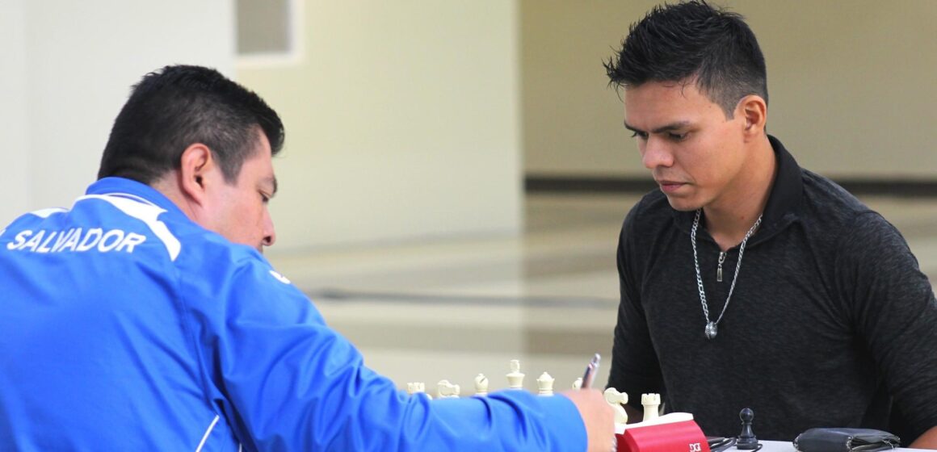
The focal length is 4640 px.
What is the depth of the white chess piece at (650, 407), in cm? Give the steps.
Endpoints: (651, 393), (651, 420)
True size ~ 3.1 cm
Size in the image = 420 - 393 = 27 px
Depth = focal length * true size / size in the image = 4640 * 3.1 / 27 = 532.7 cm
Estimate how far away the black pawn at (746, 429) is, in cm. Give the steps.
Endpoints: (749, 408), (743, 450)
True size ~ 4.9 cm
Size in the image = sqrt((749 - 743)**2 + (450 - 408)**2) = 42 px
Depth = focal length * true size / size in the image = 4640 * 4.9 / 42 = 541.3 cm
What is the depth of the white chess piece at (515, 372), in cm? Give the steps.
Endpoints: (518, 359), (513, 389)
True size ~ 3.4 cm
Size in the image = sqrt((518 - 513)**2 + (389 - 359)**2) = 30 px
Depth = focal length * true size / size in the image = 4640 * 3.4 / 30 = 525.9 cm
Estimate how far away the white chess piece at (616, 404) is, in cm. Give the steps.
Endpoints: (609, 387), (625, 424)
True size ~ 4.6 cm
Size in the image = sqrt((625 - 609)**2 + (424 - 387)**2) = 40 px
Depth = focal length * true size / size in the image = 4640 * 4.6 / 40 = 533.6 cm
